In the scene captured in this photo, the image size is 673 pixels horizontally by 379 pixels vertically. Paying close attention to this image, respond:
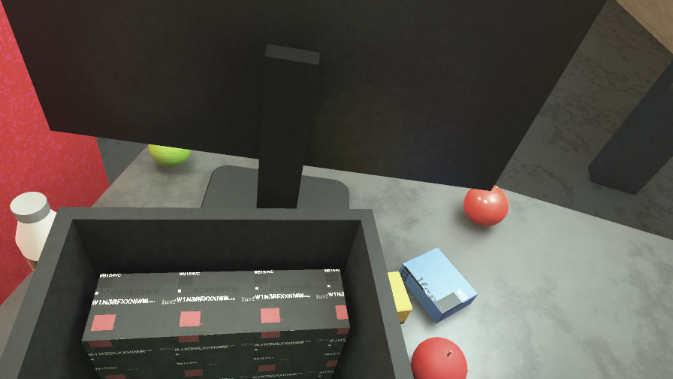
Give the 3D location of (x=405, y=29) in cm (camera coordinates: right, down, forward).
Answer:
(7.1, -16.2, 44.7)

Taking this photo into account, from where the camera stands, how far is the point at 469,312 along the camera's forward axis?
605mm

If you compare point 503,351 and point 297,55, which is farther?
point 503,351

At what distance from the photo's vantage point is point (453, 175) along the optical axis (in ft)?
1.946

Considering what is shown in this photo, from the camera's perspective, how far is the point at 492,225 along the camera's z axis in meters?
0.697

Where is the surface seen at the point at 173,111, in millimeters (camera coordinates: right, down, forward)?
(-195, -93, 527)

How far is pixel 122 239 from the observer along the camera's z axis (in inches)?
14.58

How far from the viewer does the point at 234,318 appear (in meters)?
0.362

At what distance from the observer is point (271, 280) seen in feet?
1.291

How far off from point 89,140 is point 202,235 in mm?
759

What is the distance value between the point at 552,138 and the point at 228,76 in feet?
6.242

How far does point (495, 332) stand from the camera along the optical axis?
23.22 inches

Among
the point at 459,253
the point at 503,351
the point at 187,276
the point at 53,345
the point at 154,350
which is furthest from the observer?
the point at 459,253

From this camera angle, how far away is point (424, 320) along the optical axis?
1.917ft

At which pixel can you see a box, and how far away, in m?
(218, 325), 0.356 m

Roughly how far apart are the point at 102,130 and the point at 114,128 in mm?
17

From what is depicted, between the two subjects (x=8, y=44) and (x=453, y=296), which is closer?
(x=453, y=296)

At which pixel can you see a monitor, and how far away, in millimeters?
(369,95), 505 millimeters

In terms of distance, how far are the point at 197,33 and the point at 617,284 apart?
0.696 metres
